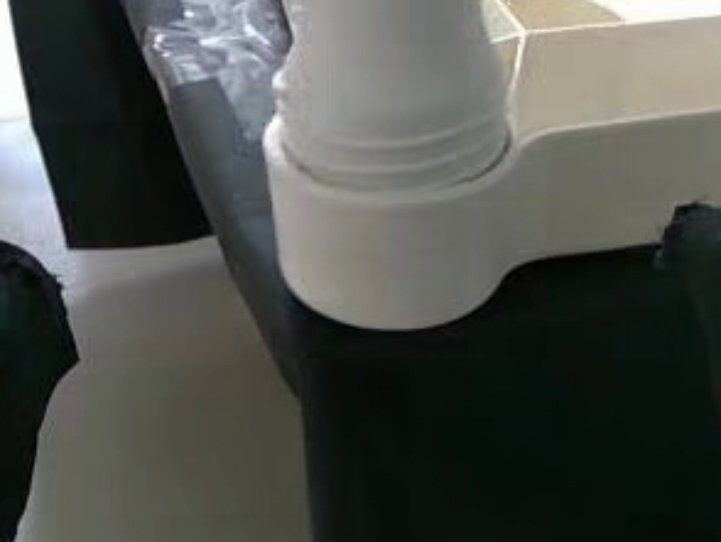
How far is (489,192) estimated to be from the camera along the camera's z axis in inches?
8.33

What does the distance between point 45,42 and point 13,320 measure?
0.938 metres

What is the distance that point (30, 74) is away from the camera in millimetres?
980

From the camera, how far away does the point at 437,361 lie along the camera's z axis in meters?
0.221

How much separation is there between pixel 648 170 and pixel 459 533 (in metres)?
0.094

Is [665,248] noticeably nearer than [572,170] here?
Yes

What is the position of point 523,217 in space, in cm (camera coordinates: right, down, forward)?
(3.7, -1.3, 22.7)

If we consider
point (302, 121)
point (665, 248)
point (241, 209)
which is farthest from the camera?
point (241, 209)

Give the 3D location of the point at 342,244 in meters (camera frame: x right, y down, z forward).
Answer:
(-0.004, -0.006, 0.214)

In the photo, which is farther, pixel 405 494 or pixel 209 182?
pixel 209 182

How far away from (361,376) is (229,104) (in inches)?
5.11

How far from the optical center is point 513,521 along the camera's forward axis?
24.0cm

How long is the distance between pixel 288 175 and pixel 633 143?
77 mm

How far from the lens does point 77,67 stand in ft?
3.190

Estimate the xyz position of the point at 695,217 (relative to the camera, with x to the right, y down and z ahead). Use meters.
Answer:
(0.035, -0.006, 0.106)

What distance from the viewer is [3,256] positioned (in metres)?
0.092

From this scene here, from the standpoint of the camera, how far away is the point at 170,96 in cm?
33.0

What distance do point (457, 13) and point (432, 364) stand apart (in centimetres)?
7.6

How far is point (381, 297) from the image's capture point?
220 millimetres

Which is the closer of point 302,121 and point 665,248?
point 665,248

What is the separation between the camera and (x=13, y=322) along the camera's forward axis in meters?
0.089

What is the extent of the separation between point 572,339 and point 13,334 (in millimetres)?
161

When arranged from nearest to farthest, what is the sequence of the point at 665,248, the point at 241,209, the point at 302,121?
1. the point at 665,248
2. the point at 302,121
3. the point at 241,209
